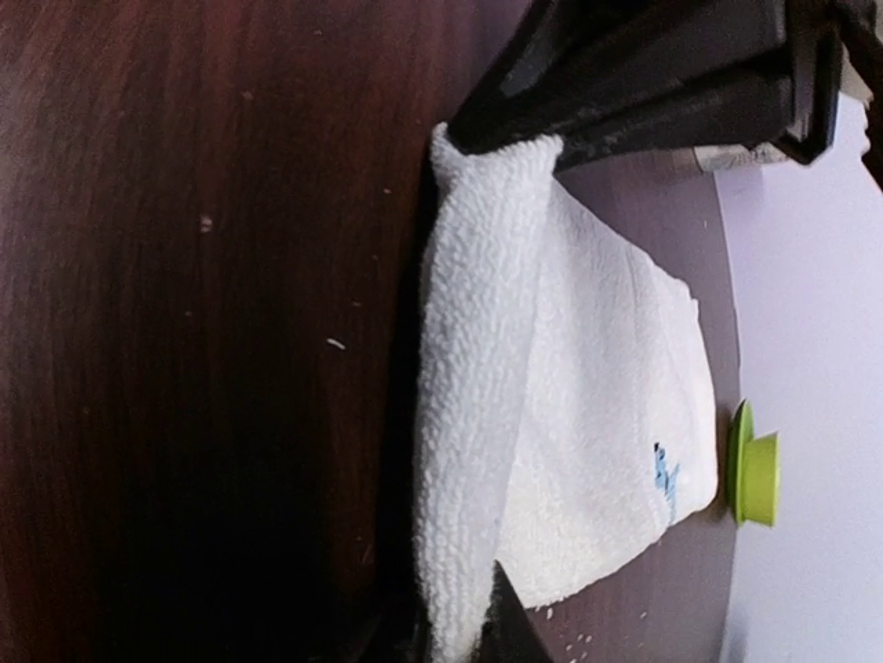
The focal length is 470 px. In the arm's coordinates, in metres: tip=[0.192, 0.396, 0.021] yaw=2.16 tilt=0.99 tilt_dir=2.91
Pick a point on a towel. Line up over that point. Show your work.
Towel: pixel (566, 408)
Where the gripper would land: (421, 569)
Error right in the image ≈ 0.049 m
Error up in the image ≈ 0.038 m
Image right, in the arm's axes = (cos(yaw), sin(yaw)) = (cos(2.16), sin(2.16)) = (-0.556, 0.831)
Image up, in the arm's axes = (-sin(yaw), cos(yaw)) = (-0.831, -0.556)
Move = error right × image right + error up × image up = 0.049 × (-0.556, 0.831) + 0.038 × (-0.831, -0.556) = (-0.059, 0.020) m
Target = tip + move = (0.192, 0.396) + (-0.059, 0.020) = (0.133, 0.416) m
Distance to move = √((-0.059)² + 0.020²) = 0.062 m
Already lined up (within 0.02 m)? 0.062 ≥ 0.02, so no
